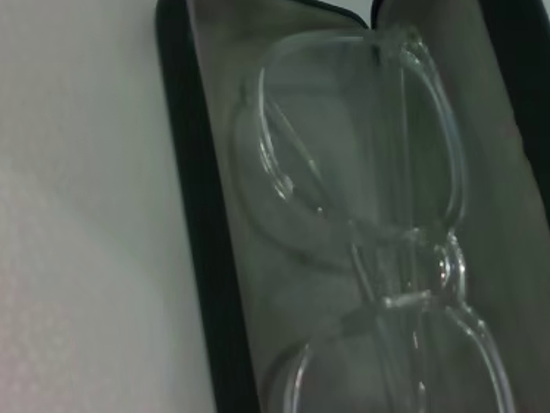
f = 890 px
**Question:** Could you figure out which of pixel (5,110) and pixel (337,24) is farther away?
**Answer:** Pixel (337,24) sits farther back.

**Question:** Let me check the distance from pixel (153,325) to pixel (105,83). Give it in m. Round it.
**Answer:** Straight line: 0.07 meters.

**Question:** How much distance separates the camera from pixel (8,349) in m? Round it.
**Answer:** That's 0.20 meters.

